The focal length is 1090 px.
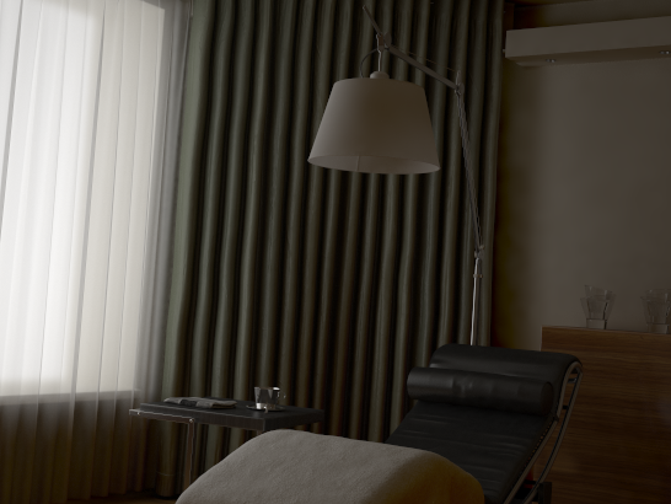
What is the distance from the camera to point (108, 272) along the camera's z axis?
4.67m

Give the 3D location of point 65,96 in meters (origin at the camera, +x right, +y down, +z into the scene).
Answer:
(-1.11, -0.64, 4.43)

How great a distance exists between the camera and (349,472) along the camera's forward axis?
3.14 m

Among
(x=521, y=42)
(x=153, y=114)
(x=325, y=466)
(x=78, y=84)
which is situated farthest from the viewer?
(x=521, y=42)

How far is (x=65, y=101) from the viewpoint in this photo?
4.43 meters

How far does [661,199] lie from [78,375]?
2.73 meters

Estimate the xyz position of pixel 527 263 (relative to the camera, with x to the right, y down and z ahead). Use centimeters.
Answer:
(94, 6, 535)

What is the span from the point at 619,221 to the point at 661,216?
0.19 m

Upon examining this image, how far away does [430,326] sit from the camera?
514 cm

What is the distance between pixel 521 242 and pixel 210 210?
61.3 inches

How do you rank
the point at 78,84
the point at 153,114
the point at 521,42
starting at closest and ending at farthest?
1. the point at 78,84
2. the point at 153,114
3. the point at 521,42

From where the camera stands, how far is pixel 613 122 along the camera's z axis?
5.16 metres

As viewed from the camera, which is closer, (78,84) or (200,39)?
(78,84)

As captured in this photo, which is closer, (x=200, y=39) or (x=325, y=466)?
(x=325, y=466)

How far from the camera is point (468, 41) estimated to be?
5302 mm

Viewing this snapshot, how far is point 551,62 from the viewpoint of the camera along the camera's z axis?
5.26 metres

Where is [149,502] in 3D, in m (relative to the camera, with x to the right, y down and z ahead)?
(-0.82, 1.10, 4.80)

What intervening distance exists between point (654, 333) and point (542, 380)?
75 centimetres

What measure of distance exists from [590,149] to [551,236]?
46cm

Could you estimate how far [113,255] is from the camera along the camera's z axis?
4.69m

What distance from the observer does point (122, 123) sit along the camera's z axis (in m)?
4.71

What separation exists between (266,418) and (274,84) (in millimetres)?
1860

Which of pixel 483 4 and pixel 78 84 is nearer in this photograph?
pixel 78 84
